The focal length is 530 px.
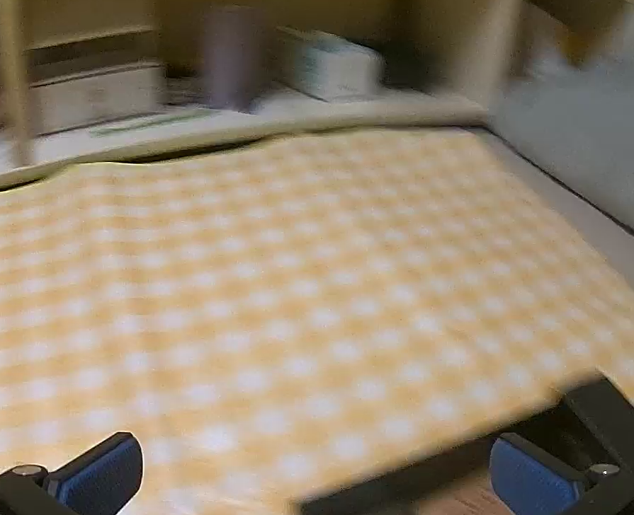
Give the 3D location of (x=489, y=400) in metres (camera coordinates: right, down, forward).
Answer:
(0.132, 0.107, 0.377)

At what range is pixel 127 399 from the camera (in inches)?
13.75

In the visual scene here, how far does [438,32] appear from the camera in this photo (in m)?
0.879

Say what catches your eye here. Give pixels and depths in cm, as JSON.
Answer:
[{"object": "tray", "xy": [431, 471], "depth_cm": 28.0}]

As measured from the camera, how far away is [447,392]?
38.1 cm

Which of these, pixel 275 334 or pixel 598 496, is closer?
pixel 598 496

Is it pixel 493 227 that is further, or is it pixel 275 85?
pixel 275 85

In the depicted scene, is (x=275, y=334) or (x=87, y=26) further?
(x=87, y=26)

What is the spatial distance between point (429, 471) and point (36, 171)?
1.735ft

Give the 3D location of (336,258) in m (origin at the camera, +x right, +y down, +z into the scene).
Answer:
(0.018, 0.001, 0.498)

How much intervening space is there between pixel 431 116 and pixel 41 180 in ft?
1.812

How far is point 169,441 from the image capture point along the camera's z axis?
0.328 meters

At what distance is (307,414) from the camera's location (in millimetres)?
360

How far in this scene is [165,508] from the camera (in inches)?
11.37

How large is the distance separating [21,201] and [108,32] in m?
0.242

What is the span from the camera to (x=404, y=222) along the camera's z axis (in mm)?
556

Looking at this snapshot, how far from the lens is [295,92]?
0.789 metres

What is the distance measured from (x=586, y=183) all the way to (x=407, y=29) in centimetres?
49.1
